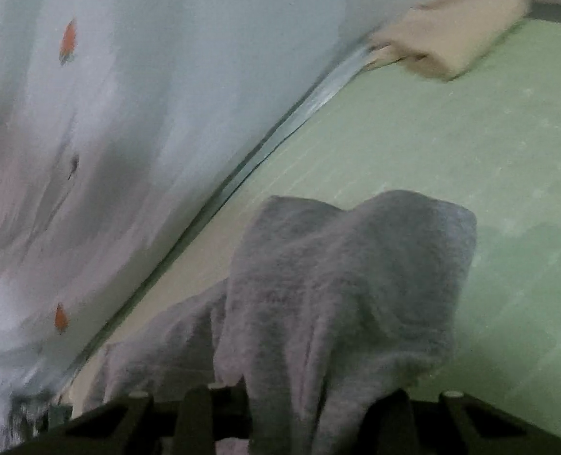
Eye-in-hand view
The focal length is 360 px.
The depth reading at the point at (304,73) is 21.7 inches.
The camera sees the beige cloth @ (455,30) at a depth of 13.8 inches.
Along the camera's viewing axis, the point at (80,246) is 23.1 inches out.
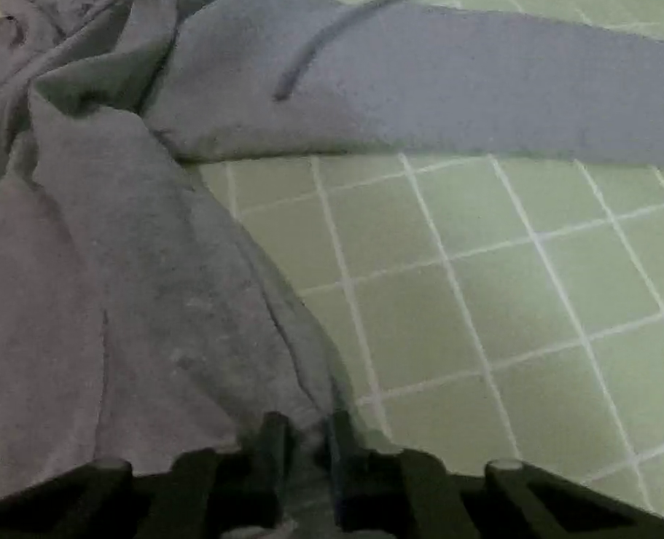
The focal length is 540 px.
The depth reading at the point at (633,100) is 9.9 inches.
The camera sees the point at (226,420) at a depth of 5.5 inches.
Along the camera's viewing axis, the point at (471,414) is 6.8 inches out.
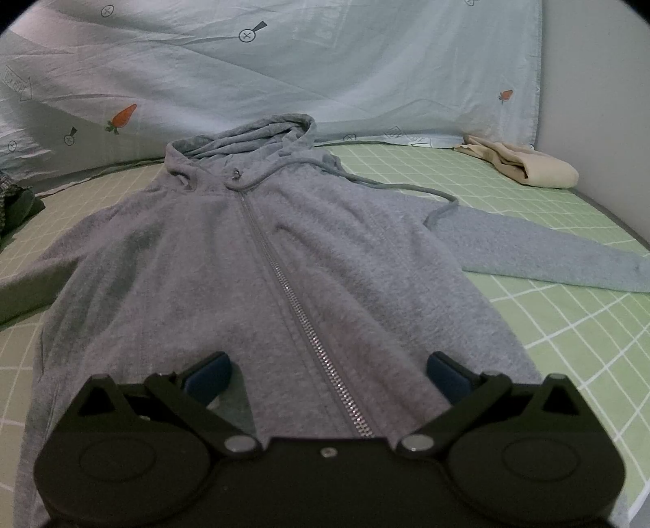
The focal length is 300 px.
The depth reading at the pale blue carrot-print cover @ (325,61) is 17.5 inches.
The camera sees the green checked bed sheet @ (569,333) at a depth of 7.2 inches.
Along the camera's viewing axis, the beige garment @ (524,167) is 17.7 inches out.
